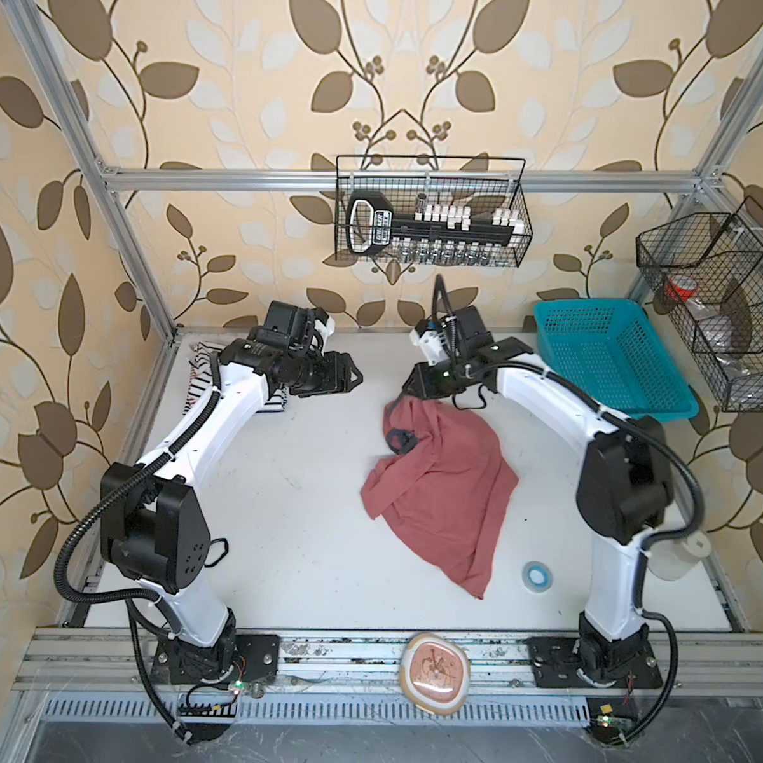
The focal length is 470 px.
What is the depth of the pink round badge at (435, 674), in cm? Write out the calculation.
True span ~ 10.8 cm
Edges: (400, 674), (470, 674)
Span in the image = 470 - 400 = 70 px
Distance = focal length * true span / span in the image = 470 * 10.8 / 70 = 72.5 cm
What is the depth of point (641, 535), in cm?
55.8
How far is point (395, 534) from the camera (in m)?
0.89
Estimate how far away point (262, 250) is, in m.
1.08
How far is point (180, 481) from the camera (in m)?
0.47
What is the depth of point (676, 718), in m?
0.70
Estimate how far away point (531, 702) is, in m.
0.72
